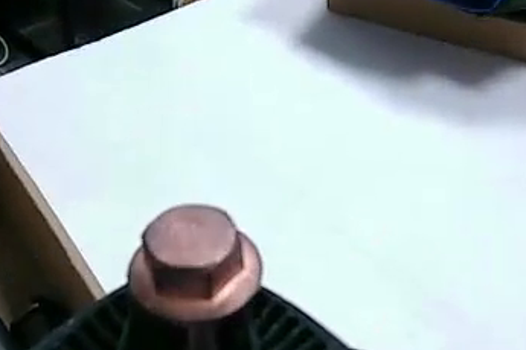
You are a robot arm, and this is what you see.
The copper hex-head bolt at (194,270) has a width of 0.8 inches.
